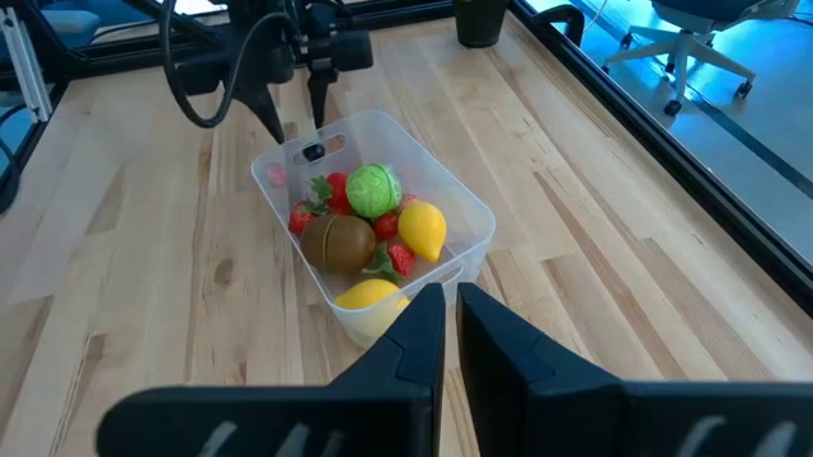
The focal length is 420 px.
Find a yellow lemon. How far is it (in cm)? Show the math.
Pixel: (422, 229)
Opposite edges: (413, 253), (430, 203)
Size in pixels = sqrt((430 - 413)^2 + (253 - 203)^2) = 53 px
Real size: about 4.2 cm
Depth = focal length * real size / size in pixels = 420 * 4.2 / 53 = 33.3 cm
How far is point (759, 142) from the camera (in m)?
1.72
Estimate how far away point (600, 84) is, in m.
0.54
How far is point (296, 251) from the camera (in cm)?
40.5
